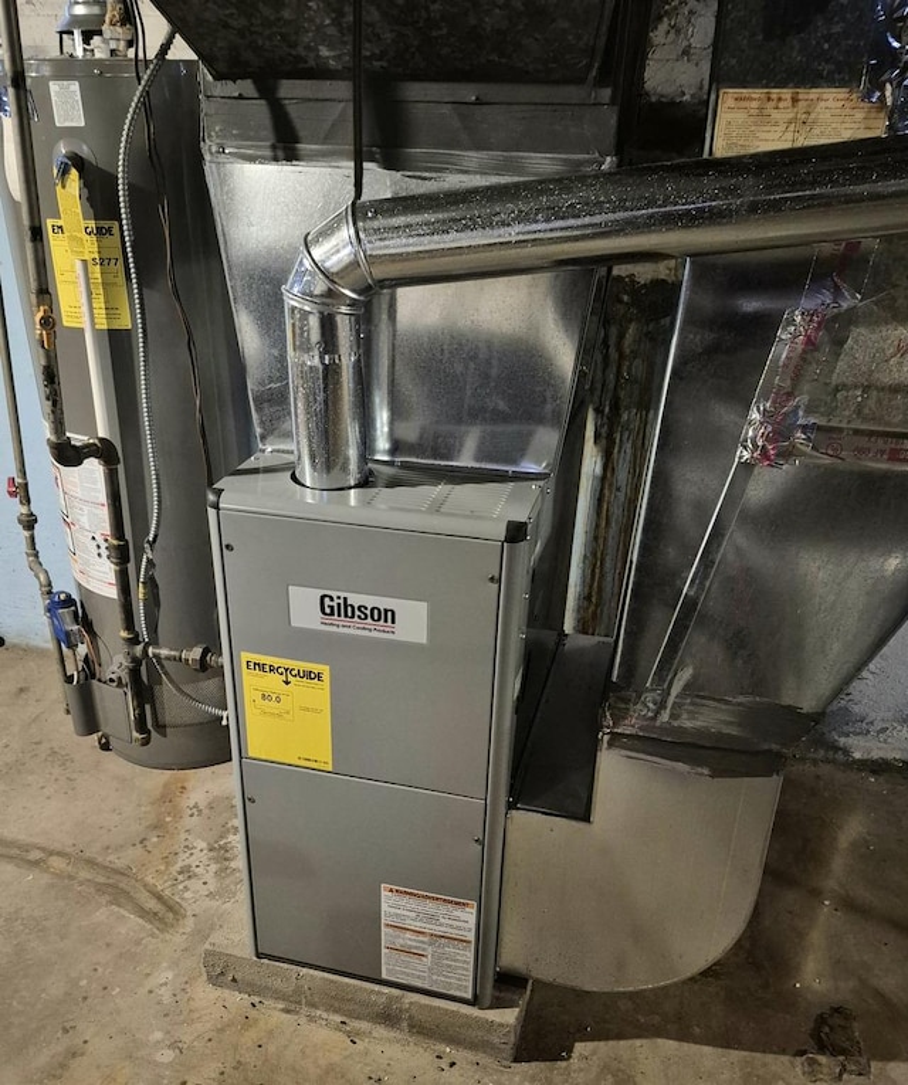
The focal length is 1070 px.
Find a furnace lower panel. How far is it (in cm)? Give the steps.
Pixel: (353, 865)
Opposite edges: (248, 846), (478, 888)
Size in pixels = sqrt((478 - 248)**2 + (888 - 846)**2) = 234 px
Actual size ~ 41.0 cm
Depth = focal length * actual size / size in pixels = 1070 * 41.0 / 234 = 187.5 cm
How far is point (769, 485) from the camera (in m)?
1.505
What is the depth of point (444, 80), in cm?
157.3
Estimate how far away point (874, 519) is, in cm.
149.6
